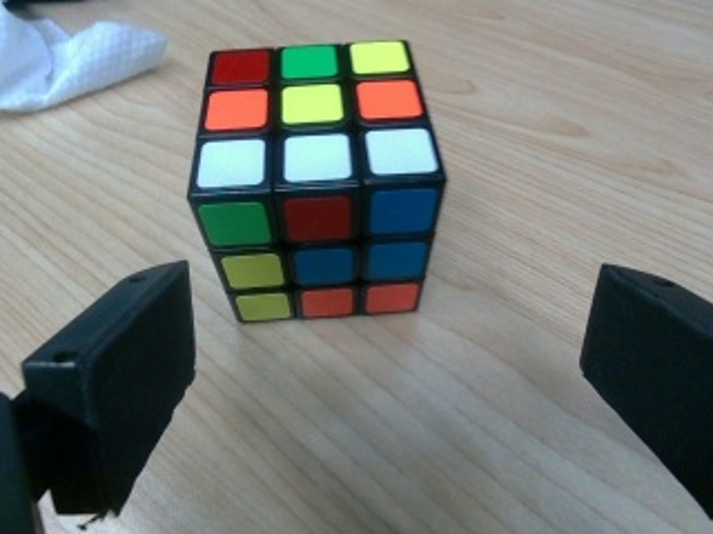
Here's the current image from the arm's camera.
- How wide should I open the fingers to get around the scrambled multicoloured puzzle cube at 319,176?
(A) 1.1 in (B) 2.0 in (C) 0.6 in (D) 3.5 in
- B
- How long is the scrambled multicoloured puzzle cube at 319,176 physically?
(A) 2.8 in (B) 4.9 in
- A
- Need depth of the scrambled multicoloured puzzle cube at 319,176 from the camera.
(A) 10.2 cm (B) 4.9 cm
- A
